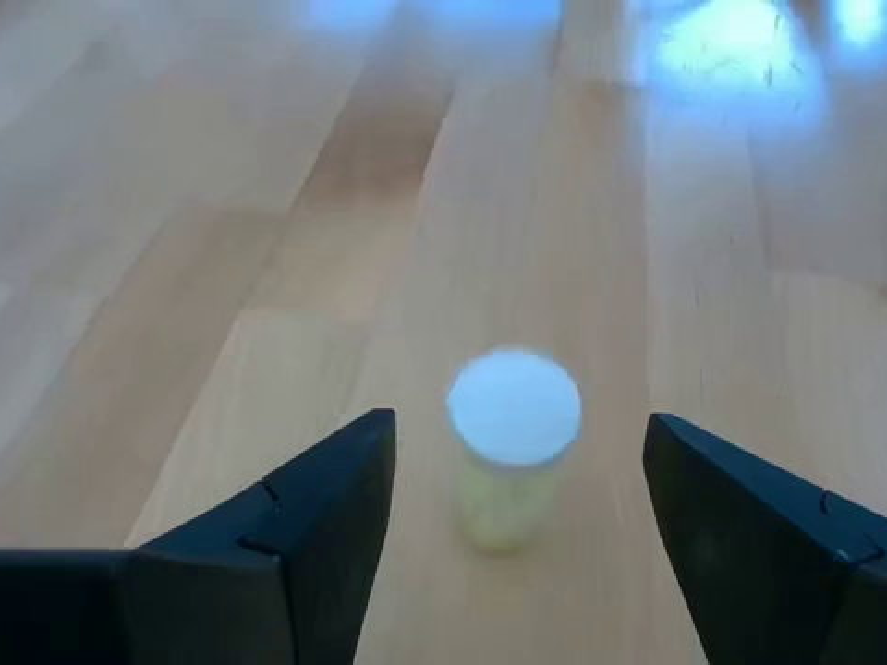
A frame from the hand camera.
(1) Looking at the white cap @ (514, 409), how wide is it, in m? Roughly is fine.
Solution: Approx. 0.03 m.
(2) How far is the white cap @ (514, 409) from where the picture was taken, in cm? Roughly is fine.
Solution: Approx. 12 cm.
